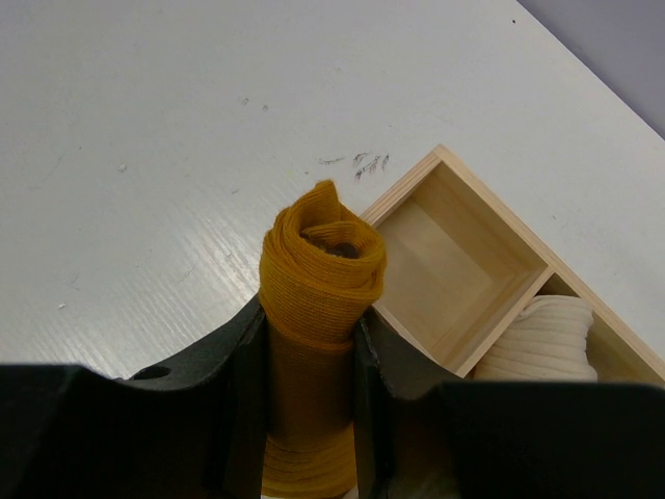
Is the point at (347, 73) out past 4.4 in from the camera? yes
If I'm looking through this camera, how far away is the point at (259, 365) in inches? Use a full sentence. The estimated depth of the point at (259, 365) from the camera is 3.8 in.
how far is it the point at (576, 324) to the point at (259, 365)
I need it in inches. Use a full sentence. The 3D distance between the point at (576, 324) and the point at (259, 365) comes to 6.1 in.
If you measured from the camera, would the point at (195, 120) or the point at (576, 324) be closer? Use a full sentence. In this photo, of the point at (195, 120) and the point at (576, 324), the one closer to the camera is the point at (576, 324).
